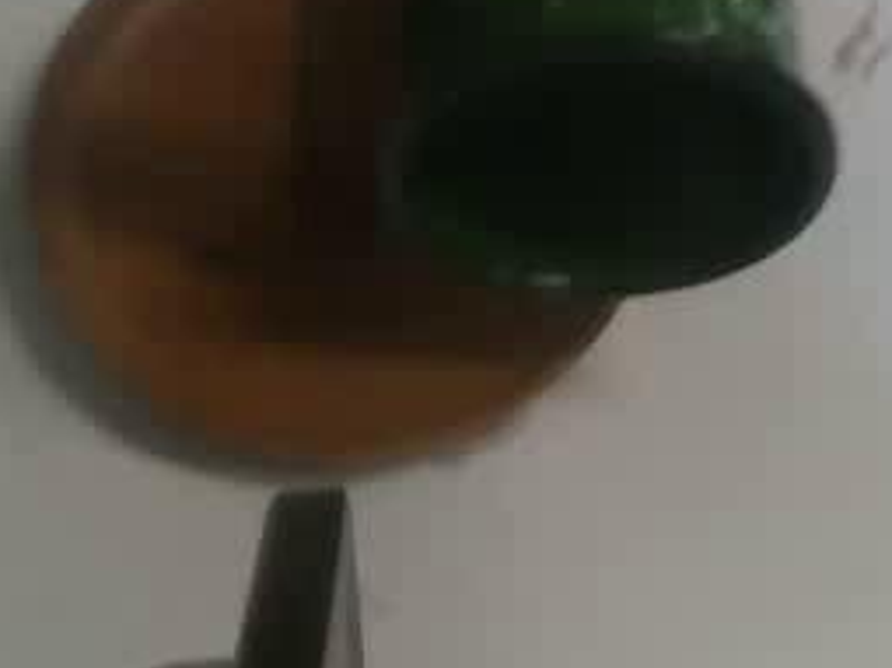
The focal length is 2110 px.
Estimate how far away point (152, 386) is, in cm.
47.4
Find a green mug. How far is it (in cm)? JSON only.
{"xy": [613, 131], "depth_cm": 45.4}
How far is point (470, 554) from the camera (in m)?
0.480
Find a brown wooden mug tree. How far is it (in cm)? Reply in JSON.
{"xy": [225, 264], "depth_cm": 48.8}
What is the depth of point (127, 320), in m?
0.479
